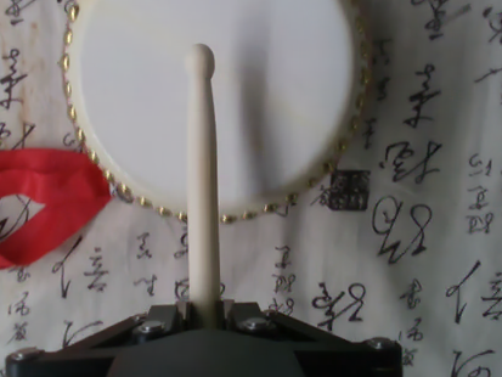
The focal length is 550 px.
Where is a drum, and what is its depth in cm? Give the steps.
Position in the image: (257, 1)
Edge pixels: (63, 84), (368, 84)
Apparent size = 368 - 63 = 305 px
Actual size ≈ 16.2 cm
Distance = focal length × actual size / apparent size = 550 × 16.2 / 305 = 29.2 cm
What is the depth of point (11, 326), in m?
0.438
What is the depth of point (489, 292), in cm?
41.3
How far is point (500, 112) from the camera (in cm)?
39.0
